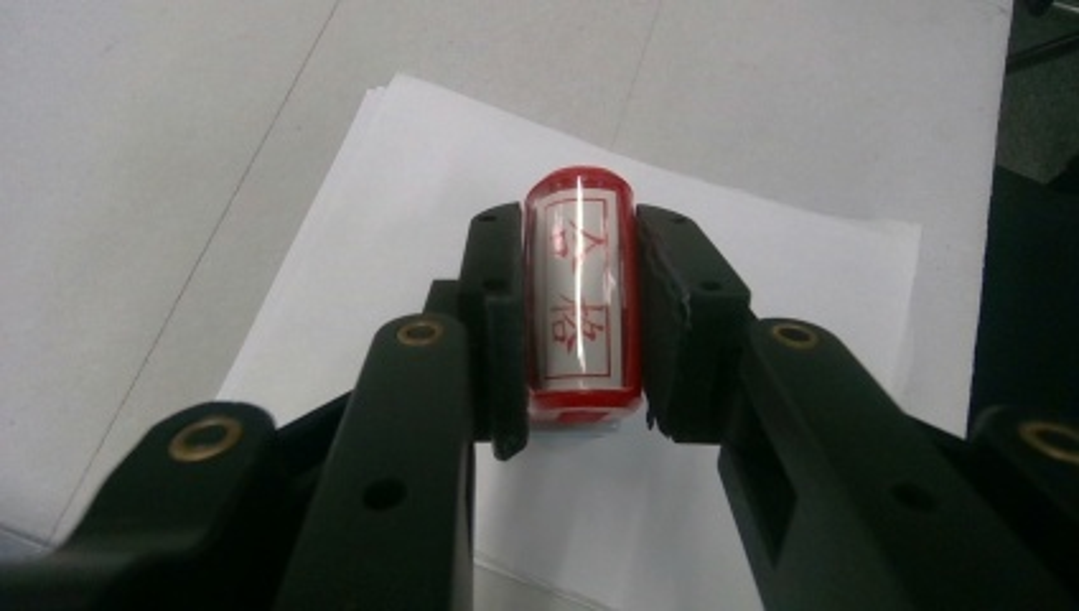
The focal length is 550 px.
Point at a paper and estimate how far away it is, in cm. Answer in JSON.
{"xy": [774, 283], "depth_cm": 14.4}
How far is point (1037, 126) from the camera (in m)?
0.962
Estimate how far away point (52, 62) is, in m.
0.152
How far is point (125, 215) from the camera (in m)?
0.142
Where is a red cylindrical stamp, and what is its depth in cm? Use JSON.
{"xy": [578, 299], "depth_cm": 10.2}
